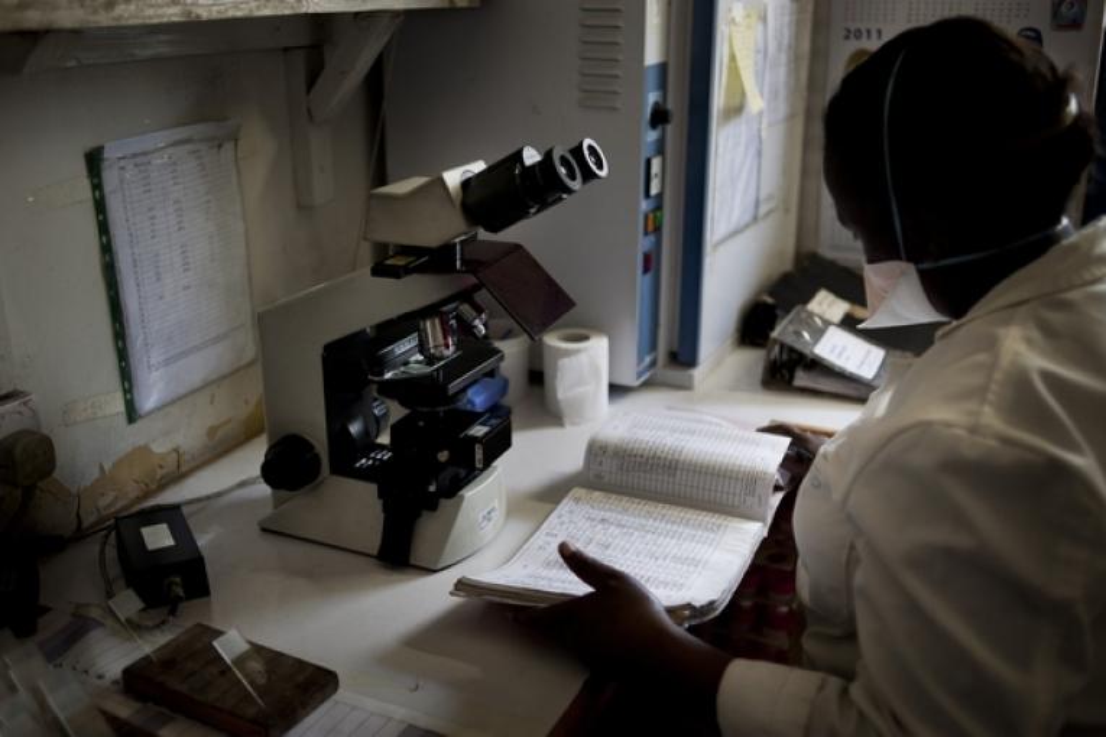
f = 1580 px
Measured point to point, the toilet paper roll seen at (576,375) and the ledger page seen at (632,549) are 1.1 ft apart.
The estimated depth of the yellow sticky note seen at (732,85) from the camera is 5.7 ft.
As the crow flies, the open logbook seen at (655,515) to the yellow sticky note seen at (732,85) is 1.8 ft.
Pixel (573,41) lies at a distance from the microscope seen at (412,364) of about 1.5 ft.
The ledger page seen at (632,549) appears at a camera distance of 4.4 ft.
In this image, the depth of pixel (899,441) is roughly 3.4 ft.
